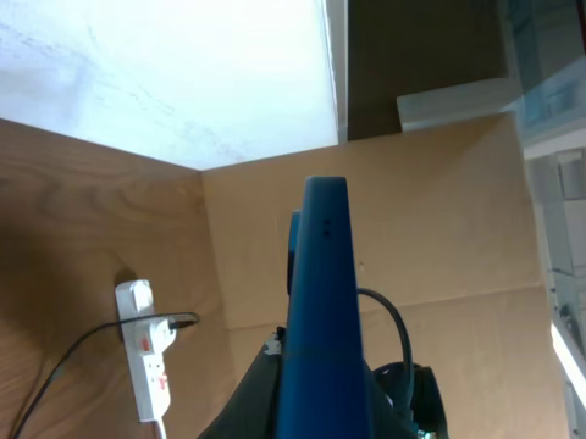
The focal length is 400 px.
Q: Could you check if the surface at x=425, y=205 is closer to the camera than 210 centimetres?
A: Yes
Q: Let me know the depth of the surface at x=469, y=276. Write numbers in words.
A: Ninety-one centimetres
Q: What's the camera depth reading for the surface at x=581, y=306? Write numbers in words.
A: Two hundred eighty-seven centimetres
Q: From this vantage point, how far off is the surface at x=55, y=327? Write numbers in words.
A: Forty-six centimetres
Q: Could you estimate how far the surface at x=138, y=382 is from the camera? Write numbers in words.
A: Fifty-eight centimetres
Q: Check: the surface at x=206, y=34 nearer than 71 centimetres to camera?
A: Yes
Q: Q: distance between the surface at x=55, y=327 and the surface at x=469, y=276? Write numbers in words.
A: Eighty-two centimetres
